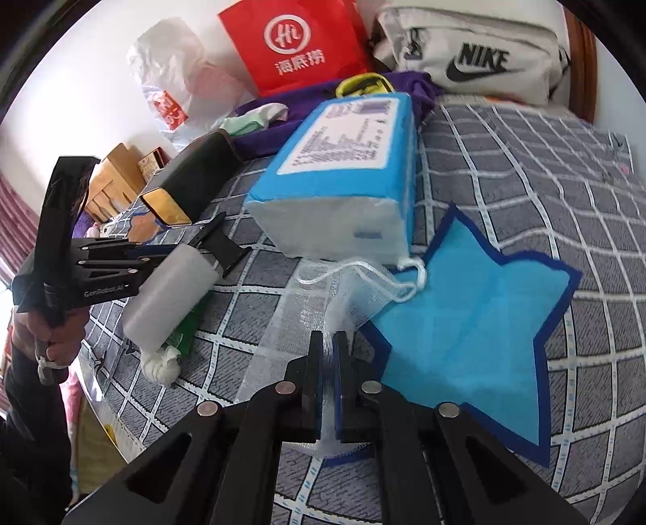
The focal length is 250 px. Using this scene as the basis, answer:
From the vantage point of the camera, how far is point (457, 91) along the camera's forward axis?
280 mm

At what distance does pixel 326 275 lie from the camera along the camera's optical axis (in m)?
0.151

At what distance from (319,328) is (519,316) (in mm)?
107

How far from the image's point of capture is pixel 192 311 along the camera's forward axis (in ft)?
0.546

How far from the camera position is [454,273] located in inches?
4.99

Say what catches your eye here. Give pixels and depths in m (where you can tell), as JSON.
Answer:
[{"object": "white mesh drawstring pouch", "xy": [323, 306]}, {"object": "blue tissue pack", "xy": [343, 170], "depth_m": 0.120}]

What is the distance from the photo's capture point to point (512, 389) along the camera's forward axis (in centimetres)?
8.2

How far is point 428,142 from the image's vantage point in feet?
0.686

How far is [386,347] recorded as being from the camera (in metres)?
0.118

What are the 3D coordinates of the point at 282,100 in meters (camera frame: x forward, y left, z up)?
(0.391, 0.087, 0.337)

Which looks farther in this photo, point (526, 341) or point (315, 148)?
point (315, 148)

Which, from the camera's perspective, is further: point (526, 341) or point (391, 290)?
point (391, 290)

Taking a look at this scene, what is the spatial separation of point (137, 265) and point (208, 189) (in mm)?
143

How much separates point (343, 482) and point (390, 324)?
3.26 inches

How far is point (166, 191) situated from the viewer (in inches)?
8.33

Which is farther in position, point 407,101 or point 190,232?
point 190,232

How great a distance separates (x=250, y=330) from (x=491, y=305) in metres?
0.139

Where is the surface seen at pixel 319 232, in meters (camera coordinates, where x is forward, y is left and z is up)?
(0.138, 0.005, 0.024)
